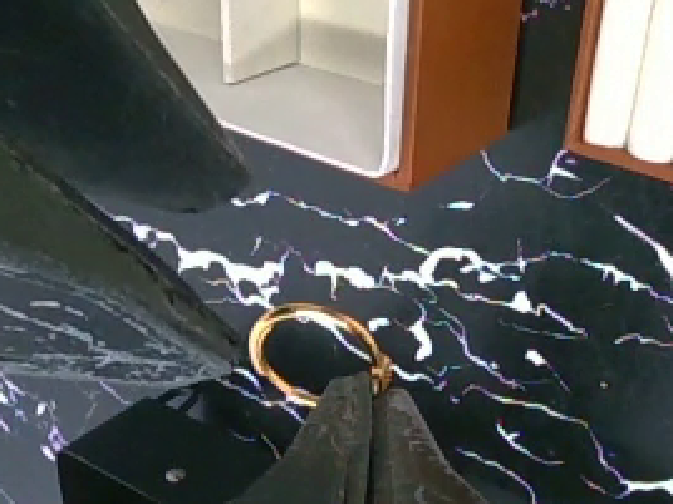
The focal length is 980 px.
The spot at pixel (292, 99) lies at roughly 317 millimetres from the camera.
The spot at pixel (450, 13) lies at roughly 259 millimetres from the camera.
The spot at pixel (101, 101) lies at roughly 142 millimetres from the camera.
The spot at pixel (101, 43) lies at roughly 135 millimetres from the camera.
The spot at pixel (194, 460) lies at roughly 429 millimetres from the camera.
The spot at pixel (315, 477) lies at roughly 100 millimetres from the camera.
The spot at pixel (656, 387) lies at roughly 314 millimetres from the camera.
